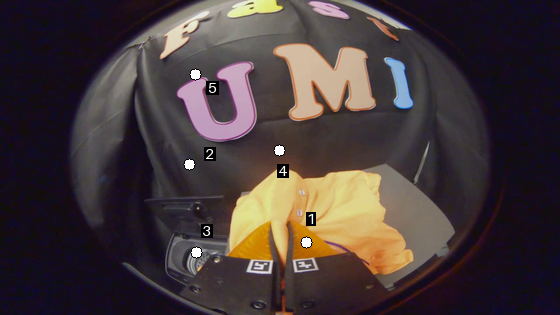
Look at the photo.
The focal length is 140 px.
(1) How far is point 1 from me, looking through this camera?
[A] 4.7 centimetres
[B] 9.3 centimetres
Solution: B
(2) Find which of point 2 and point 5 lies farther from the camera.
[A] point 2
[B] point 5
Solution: A
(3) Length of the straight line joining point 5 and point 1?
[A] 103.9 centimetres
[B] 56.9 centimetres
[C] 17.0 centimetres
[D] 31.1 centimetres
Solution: B
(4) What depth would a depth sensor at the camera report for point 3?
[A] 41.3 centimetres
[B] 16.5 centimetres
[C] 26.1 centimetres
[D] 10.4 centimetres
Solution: A
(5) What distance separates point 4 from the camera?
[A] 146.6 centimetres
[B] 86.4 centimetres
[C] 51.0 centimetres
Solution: C
